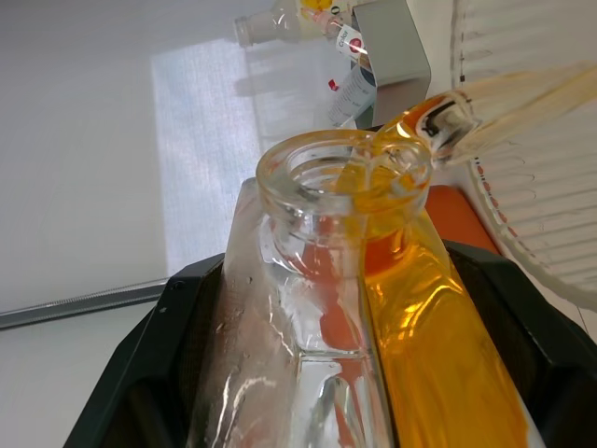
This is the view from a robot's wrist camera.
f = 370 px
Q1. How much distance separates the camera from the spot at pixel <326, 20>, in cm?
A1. 48.0cm

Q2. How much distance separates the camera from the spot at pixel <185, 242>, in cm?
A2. 63.3cm

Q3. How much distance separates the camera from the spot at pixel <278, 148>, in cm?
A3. 9.2cm

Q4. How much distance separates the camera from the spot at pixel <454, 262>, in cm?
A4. 7.8cm

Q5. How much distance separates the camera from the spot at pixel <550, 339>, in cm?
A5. 6.0cm

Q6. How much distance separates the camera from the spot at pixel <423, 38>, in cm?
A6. 35.2cm

